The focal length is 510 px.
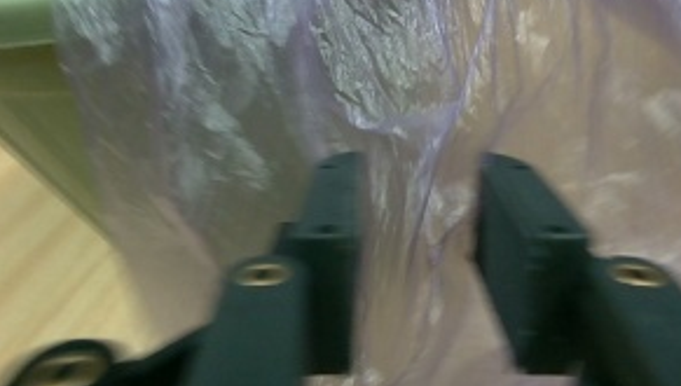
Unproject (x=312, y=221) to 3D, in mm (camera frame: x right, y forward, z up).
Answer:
(-4, 85, -5)

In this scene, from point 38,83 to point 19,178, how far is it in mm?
283

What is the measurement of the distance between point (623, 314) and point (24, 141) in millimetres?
162

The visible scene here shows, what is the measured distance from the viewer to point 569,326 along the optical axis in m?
0.08

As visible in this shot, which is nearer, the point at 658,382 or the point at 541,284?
the point at 658,382

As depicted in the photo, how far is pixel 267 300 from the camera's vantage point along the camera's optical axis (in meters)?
0.07

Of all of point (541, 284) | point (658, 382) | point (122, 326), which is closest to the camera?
point (658, 382)

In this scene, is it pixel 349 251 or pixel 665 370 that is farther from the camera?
pixel 349 251

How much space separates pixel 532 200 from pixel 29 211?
0.35m

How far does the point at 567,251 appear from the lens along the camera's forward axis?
0.07 meters

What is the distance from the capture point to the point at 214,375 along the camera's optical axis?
56 mm

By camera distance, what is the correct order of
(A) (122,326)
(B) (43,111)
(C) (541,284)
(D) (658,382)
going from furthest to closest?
(A) (122,326) > (B) (43,111) > (C) (541,284) > (D) (658,382)

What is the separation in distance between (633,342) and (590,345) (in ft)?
0.04

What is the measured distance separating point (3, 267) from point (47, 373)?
0.31 m

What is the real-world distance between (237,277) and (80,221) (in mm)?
303

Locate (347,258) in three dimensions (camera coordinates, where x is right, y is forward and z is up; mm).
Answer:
(1, 80, -10)

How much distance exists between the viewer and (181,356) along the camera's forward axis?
70mm

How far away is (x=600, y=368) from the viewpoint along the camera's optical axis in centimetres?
6.7

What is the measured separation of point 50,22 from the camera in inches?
4.26

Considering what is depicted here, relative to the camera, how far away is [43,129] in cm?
14.8

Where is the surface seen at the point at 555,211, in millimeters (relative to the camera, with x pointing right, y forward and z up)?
(36, 83, -3)

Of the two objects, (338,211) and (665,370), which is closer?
(665,370)

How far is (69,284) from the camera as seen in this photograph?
306 millimetres
